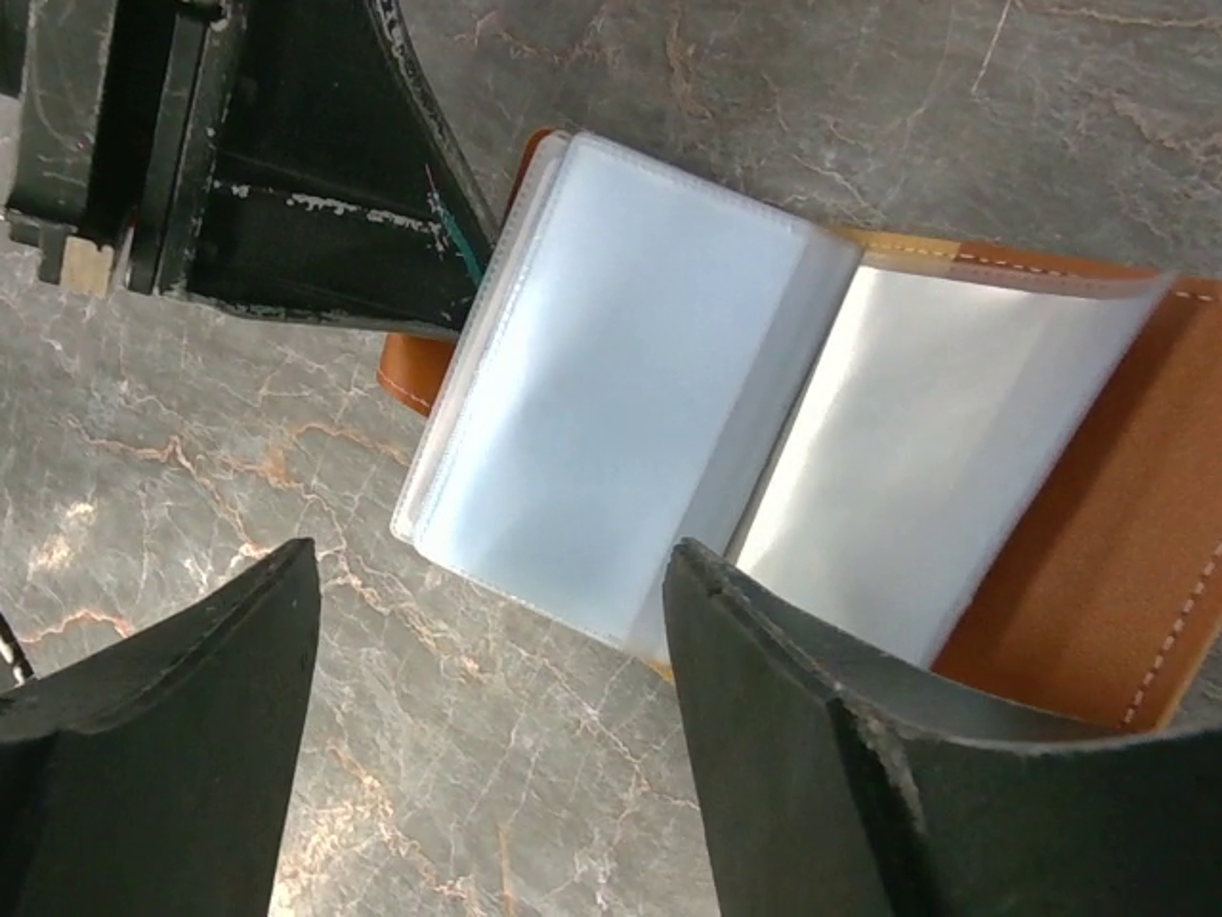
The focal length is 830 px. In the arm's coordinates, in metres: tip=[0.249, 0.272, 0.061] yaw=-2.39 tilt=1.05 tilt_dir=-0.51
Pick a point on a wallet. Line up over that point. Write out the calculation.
Wallet: at (1169, 453)
Spot straight below the gripper: (546, 550)
Offset right in the image ≈ 0.105 m
Offset up in the image ≈ 0.016 m
Image right, in the arm's axes = (cos(yaw), sin(yaw)) = (cos(-2.39), sin(-2.39)) = (-0.731, -0.683)
Image up, in the arm's axes = (-sin(yaw), cos(yaw)) = (0.683, -0.731)
Move = offset right × image right + offset up × image up = 0.105 × (-0.731, -0.683) + 0.016 × (0.683, -0.731) = (-0.066, -0.083) m
New position = tip + move = (0.249, 0.272) + (-0.066, -0.083) = (0.183, 0.189) m
Distance to move = √((-0.066)² + (-0.083)²) = 0.106 m
Already lined up (within 0.02 m)? 0.106 ≥ 0.02, so no
